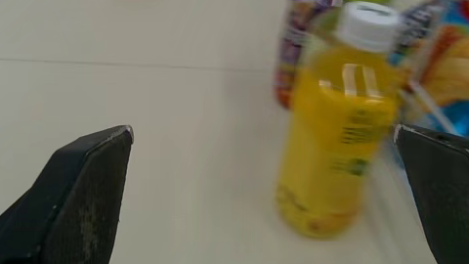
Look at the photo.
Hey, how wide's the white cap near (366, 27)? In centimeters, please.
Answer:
3.0
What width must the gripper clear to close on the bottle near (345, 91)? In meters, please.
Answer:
0.053
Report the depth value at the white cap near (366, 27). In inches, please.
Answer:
7.6
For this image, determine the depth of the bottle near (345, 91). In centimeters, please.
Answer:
20.1
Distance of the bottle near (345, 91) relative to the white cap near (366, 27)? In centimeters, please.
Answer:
3.4
